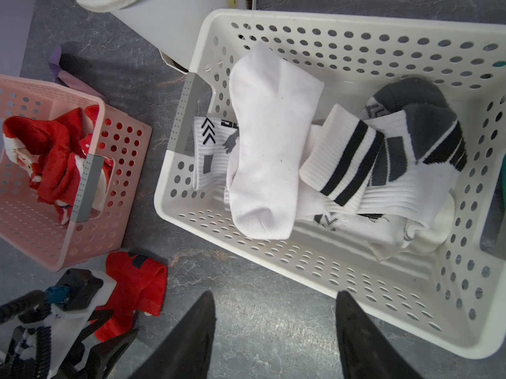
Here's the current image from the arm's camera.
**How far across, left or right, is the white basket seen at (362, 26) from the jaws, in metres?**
Right by 0.072 metres

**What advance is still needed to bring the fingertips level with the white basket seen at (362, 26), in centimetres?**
About 14.9 centimetres

